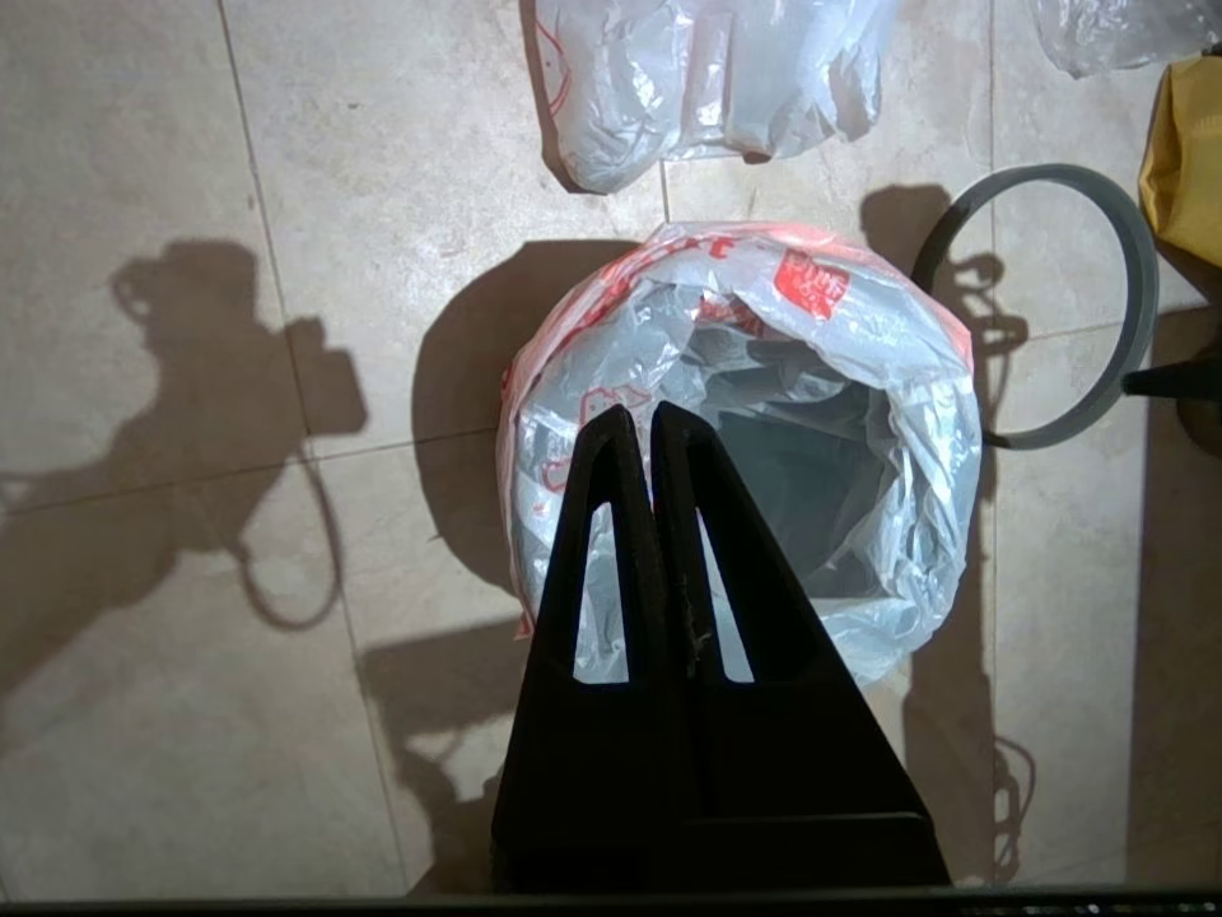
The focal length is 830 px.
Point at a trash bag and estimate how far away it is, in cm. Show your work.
Pixel: (679, 78)
Edges: (545, 96), (878, 96)
Size in the image = 878 − 545 = 333 px
Actual size ≈ 23.1 cm
Depth = focal length × actual size / size in the image = 830 × 23.1 / 333 = 57.6 cm
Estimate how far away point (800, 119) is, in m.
0.582
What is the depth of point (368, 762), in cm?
72.2
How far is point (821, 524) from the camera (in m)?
0.492
